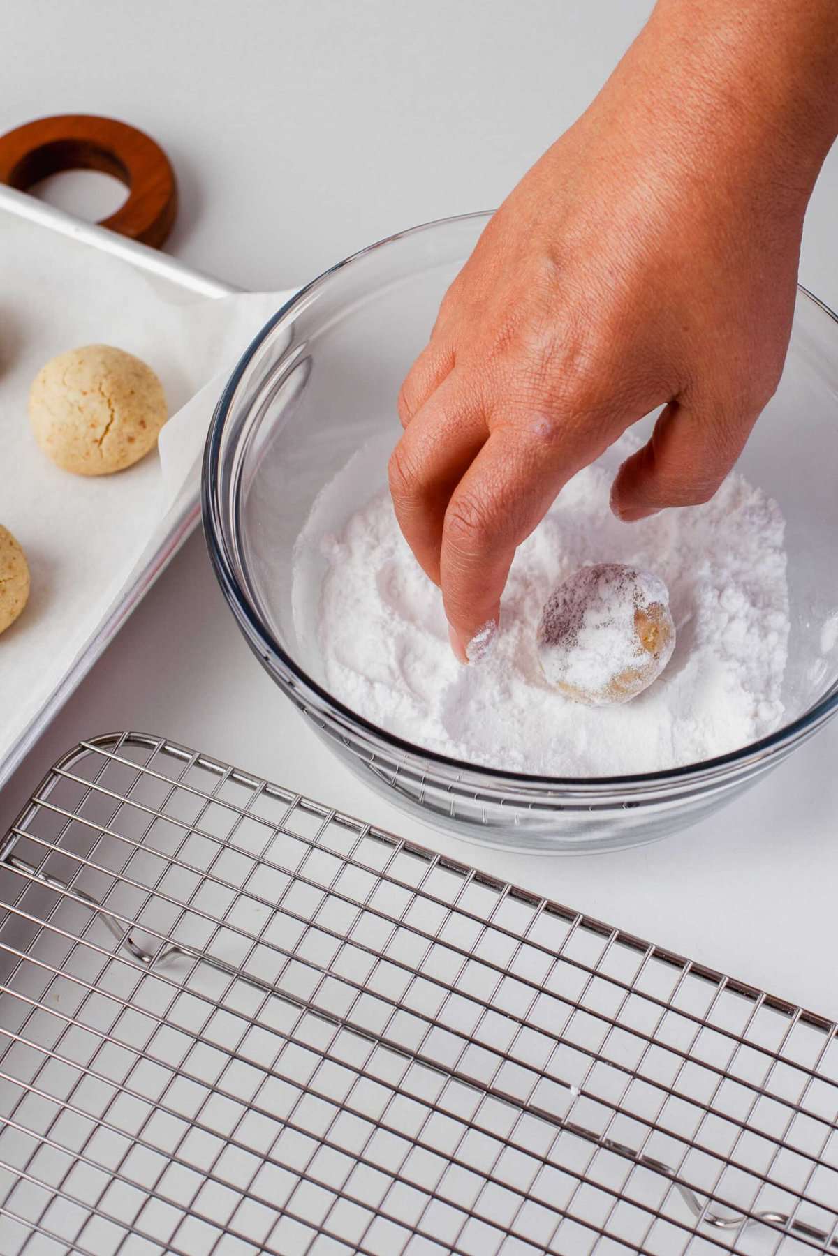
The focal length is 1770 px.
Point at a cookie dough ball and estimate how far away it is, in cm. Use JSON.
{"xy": [606, 633], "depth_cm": 41.2}
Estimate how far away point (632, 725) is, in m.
0.427
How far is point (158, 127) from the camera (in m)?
0.569
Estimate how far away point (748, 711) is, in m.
0.418
